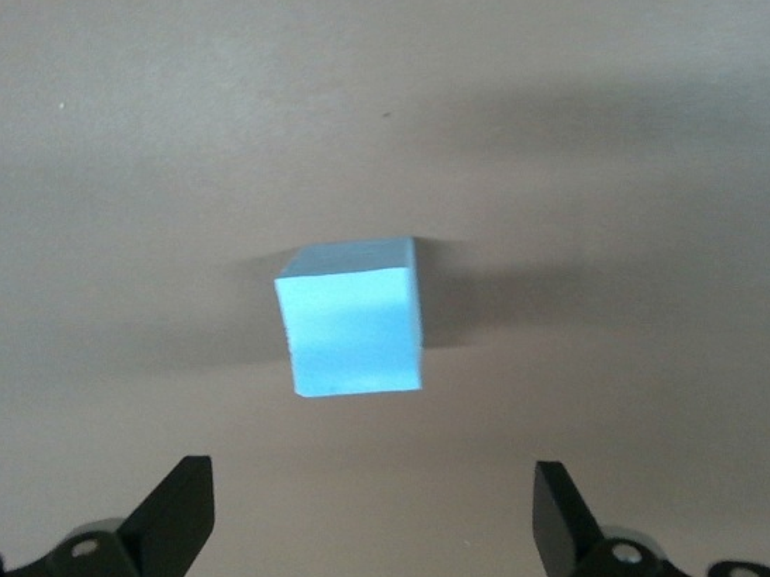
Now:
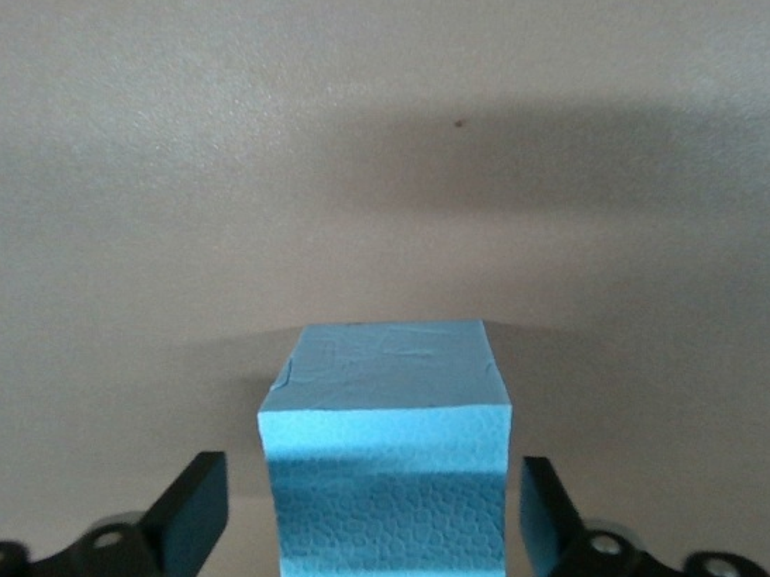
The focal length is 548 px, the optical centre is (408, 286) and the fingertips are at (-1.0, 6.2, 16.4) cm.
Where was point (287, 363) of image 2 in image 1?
[290, 262]
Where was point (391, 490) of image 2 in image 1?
[349, 319]
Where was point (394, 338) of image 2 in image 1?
[355, 247]
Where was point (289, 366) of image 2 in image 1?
[292, 262]
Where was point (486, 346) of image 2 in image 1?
[407, 248]
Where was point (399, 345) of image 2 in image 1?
[356, 250]
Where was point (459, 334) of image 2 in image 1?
[394, 243]
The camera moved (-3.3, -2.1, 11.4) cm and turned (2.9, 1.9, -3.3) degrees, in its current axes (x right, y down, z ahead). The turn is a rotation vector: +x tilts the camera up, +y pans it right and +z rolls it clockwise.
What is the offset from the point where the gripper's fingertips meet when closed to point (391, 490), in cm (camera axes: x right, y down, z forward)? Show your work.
Same point in image 1: (349, 319)
Lens distortion: small
With the camera's turn undone = (349, 319) rotated by (-2.9, -1.9, 3.3) degrees = (328, 343)
Disparity in y = 343 - 490 = -147 px
Pixels from centre = 343 - 286 = 57 px
Depth = (focal length · move down - pixels from centre · move ahead) / disparity = (548 · (-2.1) - 57 · 11.4) / (-147) = (-1150.8 - 649.8) / (-147) = -1800.6 / (-147) = 12.2 cm
Right of the camera = (x - centre x) · depth / focal length = (391 - 408) · 12.2 / 548 = -0.4 cm
Down from the camera = (y - centre y) · depth / focal length = (490 - 286) · 12.2 / 548 = 4.5 cm
From the fingertips = (right, down, depth) - fingertips = (-0.4, 4.5, 12.2) - (-1.0, 6.2, 16.4) = (0.6, -1.7, -4.2) cm
Between the fingers? no
